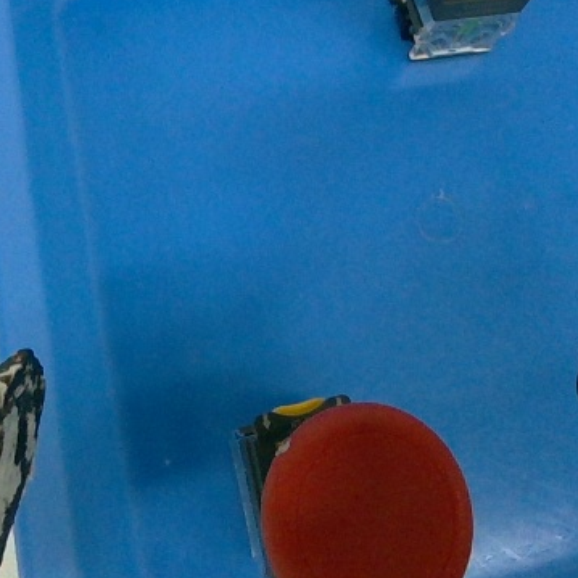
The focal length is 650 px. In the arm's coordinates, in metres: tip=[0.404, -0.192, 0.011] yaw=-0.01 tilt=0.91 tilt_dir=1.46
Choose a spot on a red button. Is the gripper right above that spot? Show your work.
Red button: at (363, 503)
Going straight down, the gripper lands at: (268, 413)
Offset right in the picture ~ 0.011 m
Offset up in the picture ~ -0.018 m
Picture right, in the arm's axes = (cos(yaw), sin(yaw)) = (cos(-0.01), sin(-0.01)) = (1.000, -0.010)
Picture up, in the arm's axes = (-sin(yaw), cos(yaw)) = (0.010, 1.000)
Move = offset right * picture right + offset up * picture up = 0.011 * (1.000, -0.010) + (-0.018) * (0.010, 1.000) = (0.011, -0.018) m
New position = tip + move = (0.404, -0.192) + (0.011, -0.018) = (0.415, -0.210) m
Length of the move = sqrt(0.011**2 + (-0.018)**2) = 0.021 m
Lined up (within 0.02 m)? 0.021 >= 0.02, so no
